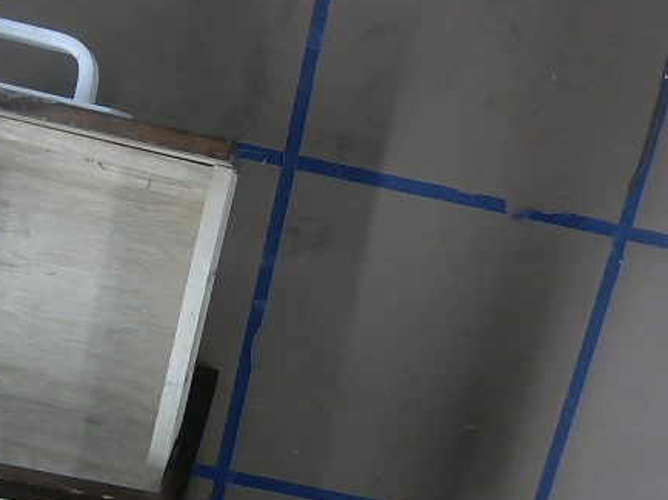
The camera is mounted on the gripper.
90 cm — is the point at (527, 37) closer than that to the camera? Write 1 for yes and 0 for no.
1
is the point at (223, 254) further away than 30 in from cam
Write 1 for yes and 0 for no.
0
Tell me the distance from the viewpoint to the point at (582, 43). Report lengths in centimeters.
The point at (582, 43) sits about 49.7 cm away.
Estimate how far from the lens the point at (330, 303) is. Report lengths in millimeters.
Maybe 514 mm.
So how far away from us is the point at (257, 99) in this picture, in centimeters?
It's about 49.0 cm away.
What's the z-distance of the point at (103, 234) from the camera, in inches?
The camera is 15.0 in from the point at (103, 234).
